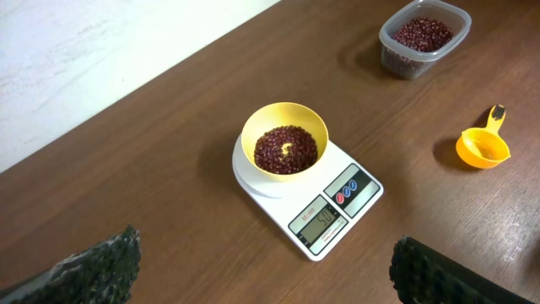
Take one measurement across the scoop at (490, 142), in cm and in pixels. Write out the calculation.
Physical span ≈ 5.7 cm
Endpoints: (478, 127), (504, 159)
Span in pixels = √((504 − 478)² + (159 − 127)²) = 41 px
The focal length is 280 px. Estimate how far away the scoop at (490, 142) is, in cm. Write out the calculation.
Depth = focal length × physical span ÷ span in pixels = 280 × 5.7 ÷ 41 = 38.9 cm
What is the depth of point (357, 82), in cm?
53.2
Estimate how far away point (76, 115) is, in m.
0.514
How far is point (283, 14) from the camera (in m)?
0.659
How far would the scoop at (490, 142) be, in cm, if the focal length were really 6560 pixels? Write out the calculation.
Depth = focal length × physical span ÷ span in pixels = 6560 × 5.7 ÷ 41 = 912.0 cm
